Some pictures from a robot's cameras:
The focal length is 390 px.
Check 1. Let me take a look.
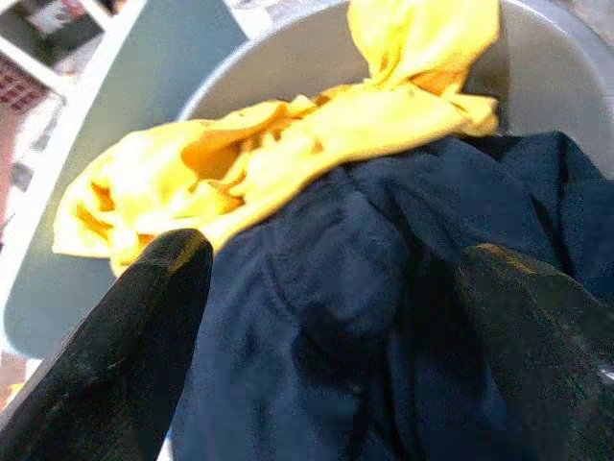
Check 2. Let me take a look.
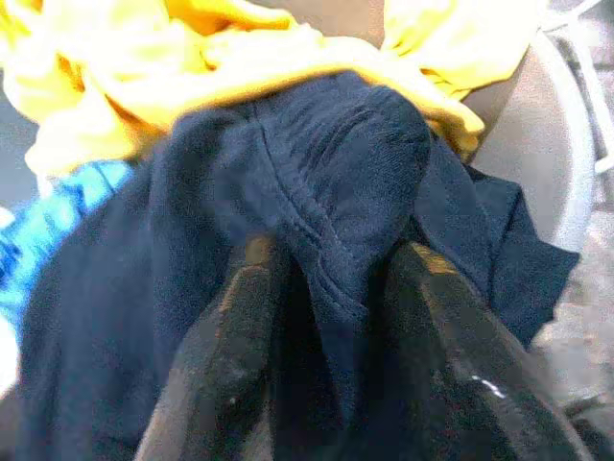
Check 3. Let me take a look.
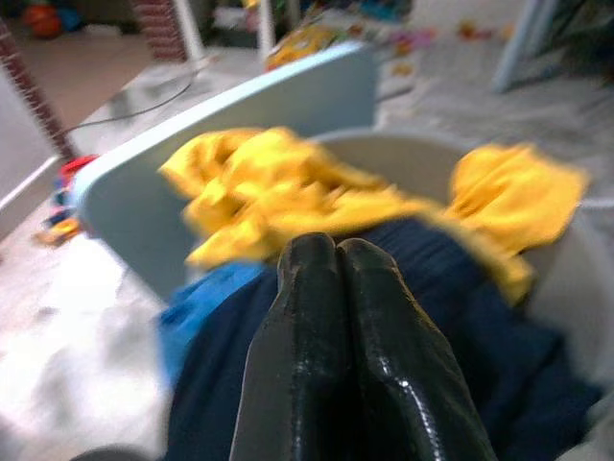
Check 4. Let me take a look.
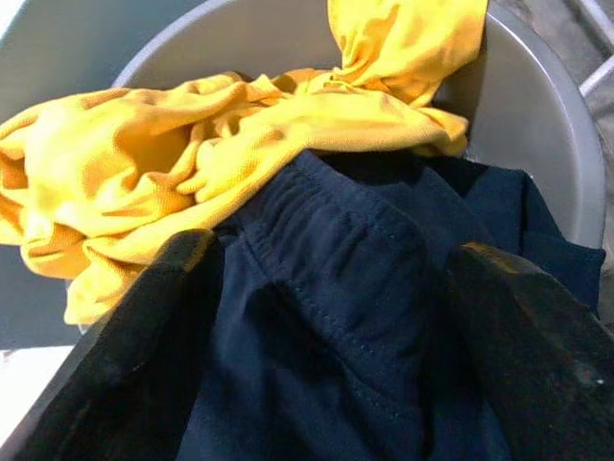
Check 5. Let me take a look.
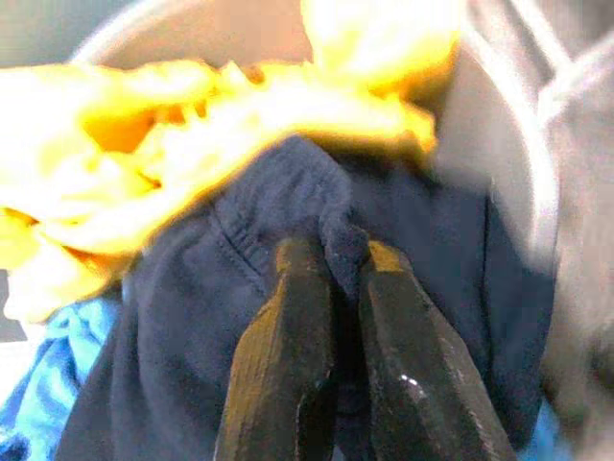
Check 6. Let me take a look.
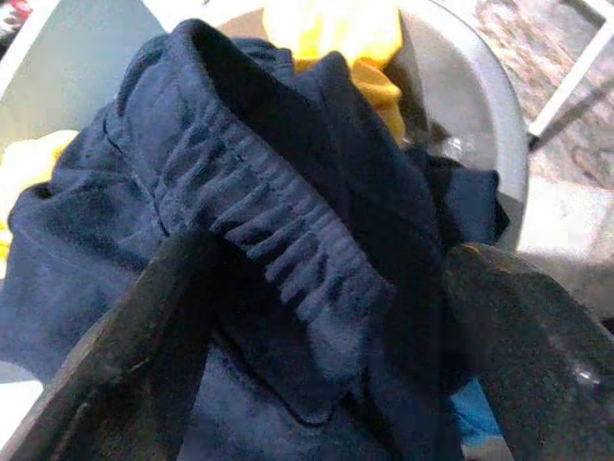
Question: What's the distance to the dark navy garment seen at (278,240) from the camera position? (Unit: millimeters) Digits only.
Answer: 92

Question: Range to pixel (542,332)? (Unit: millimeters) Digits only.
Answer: 62

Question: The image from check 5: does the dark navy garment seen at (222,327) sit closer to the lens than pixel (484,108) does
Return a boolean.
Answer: true

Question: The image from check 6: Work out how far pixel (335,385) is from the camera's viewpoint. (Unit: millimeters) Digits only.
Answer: 95

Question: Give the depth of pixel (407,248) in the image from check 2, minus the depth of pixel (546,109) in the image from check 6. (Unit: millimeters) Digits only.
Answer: -687

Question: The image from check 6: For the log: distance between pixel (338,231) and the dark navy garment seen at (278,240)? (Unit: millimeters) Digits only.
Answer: 15

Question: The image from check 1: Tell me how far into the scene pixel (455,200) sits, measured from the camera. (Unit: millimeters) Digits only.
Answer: 159

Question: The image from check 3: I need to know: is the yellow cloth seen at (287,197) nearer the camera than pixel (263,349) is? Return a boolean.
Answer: false

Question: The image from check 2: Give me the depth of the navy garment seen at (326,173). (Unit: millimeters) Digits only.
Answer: 100

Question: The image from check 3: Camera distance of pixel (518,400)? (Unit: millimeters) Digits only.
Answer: 185

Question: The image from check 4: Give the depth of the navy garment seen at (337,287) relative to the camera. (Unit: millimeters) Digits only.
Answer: 111

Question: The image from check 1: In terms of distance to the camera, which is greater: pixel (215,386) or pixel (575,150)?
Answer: pixel (575,150)

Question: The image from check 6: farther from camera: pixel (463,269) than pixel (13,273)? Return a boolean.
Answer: false

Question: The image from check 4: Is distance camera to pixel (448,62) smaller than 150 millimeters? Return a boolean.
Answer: false

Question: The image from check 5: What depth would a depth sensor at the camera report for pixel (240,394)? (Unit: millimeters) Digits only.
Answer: 59

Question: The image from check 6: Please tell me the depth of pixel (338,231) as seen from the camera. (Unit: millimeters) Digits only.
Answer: 86

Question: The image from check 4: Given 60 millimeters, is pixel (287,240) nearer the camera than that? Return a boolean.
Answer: false

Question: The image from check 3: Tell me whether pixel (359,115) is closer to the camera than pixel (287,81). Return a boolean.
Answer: false

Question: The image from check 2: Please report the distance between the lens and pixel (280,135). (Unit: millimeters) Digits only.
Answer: 126

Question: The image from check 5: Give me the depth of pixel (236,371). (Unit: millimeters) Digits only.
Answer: 63

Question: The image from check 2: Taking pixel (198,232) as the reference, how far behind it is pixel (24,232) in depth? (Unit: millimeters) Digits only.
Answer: 36

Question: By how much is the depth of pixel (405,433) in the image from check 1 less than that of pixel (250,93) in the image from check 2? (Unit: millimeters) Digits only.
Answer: 33

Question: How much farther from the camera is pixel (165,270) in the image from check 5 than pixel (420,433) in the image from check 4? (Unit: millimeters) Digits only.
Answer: 32

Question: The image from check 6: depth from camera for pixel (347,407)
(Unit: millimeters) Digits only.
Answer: 105

